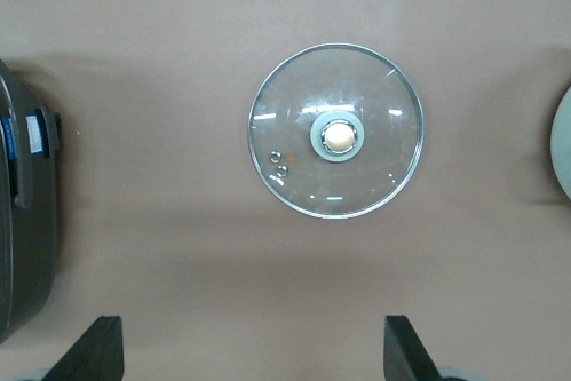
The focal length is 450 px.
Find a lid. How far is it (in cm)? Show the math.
Location: (336, 127)
Edges: (248, 131), (422, 131)
Span in pixels = 422 - 248 = 174 px
Real span ≈ 23.8 cm
Distance from the camera = focal length × real span / span in pixels = 450 × 23.8 / 174 = 61.6 cm
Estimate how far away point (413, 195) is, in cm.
61.8
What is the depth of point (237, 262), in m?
0.629
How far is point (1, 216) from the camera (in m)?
0.462
